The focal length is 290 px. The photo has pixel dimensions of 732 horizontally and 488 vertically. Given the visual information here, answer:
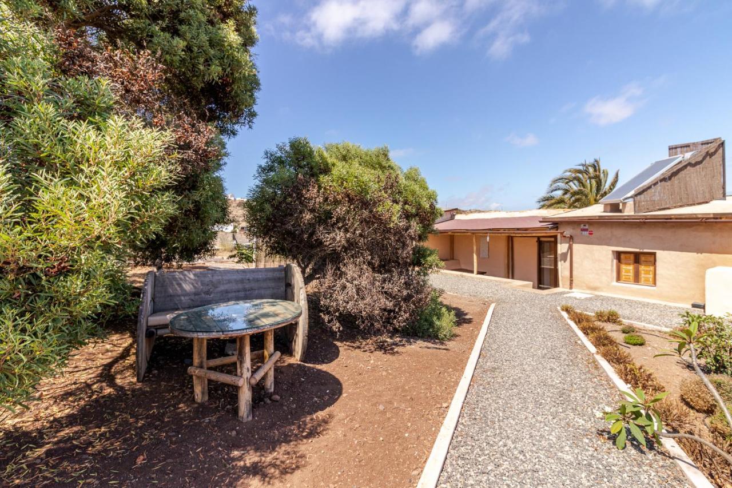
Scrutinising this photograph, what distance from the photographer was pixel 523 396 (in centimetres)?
373

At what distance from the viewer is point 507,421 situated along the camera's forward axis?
3199 millimetres

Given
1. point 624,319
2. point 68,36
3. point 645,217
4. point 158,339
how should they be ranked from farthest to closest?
point 645,217 → point 624,319 → point 158,339 → point 68,36

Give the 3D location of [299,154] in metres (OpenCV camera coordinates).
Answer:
(-1.37, -1.84, 5.96)

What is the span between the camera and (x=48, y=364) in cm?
187

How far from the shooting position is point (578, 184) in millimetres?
19391

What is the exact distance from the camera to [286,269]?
4961 mm

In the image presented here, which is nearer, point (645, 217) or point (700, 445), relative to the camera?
point (700, 445)

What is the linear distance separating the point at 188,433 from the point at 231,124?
15.5 feet

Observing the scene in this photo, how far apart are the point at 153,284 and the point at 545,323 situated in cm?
802

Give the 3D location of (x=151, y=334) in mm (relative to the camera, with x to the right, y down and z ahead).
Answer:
(-2644, 1123, 3586)

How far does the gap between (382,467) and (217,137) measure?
449cm

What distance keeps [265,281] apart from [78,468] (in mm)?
2938

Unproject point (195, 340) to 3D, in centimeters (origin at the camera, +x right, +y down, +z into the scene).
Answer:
(-184, 104, 313)

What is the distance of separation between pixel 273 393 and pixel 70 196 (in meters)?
2.72

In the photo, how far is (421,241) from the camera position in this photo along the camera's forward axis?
22.7ft

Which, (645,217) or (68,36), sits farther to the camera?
(645,217)

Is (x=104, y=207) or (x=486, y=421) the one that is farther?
(x=486, y=421)

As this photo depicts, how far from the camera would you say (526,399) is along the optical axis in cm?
368

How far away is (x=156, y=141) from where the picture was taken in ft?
8.05

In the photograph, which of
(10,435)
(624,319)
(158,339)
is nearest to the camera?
(10,435)

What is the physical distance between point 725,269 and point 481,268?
31.7ft

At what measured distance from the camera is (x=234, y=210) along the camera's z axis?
1714 cm
